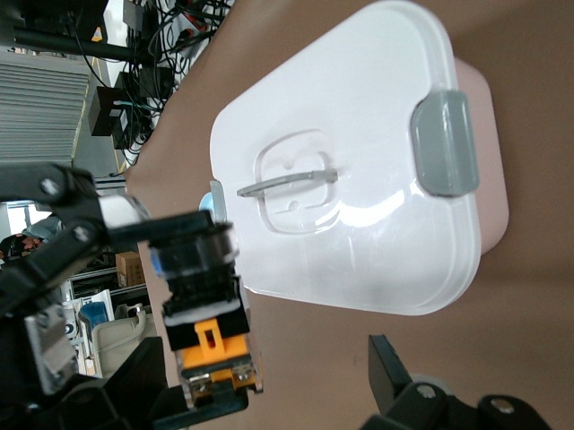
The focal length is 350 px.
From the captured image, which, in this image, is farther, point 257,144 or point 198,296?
point 257,144

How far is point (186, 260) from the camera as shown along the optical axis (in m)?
0.171

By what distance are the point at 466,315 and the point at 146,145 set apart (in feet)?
3.538

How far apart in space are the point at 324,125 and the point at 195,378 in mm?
222

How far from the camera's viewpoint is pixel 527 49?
1.010ft

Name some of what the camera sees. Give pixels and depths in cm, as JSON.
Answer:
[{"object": "switch", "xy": [208, 309], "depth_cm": 17.3}]

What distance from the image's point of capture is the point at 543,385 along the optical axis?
1.079 feet

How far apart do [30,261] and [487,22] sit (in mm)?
414

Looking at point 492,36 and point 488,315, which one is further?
point 488,315

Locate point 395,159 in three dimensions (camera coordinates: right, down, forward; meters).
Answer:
(0.077, -0.041, 0.253)

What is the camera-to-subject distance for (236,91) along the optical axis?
0.680 m

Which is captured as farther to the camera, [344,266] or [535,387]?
[535,387]

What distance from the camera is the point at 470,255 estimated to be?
0.225m

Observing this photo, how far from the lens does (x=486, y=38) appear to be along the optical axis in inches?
13.07

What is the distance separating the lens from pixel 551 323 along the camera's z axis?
1.045ft

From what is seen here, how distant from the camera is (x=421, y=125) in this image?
9.04 inches

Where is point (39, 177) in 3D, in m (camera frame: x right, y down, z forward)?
(-0.132, -0.021, 0.183)

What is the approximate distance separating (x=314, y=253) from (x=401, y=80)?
171mm
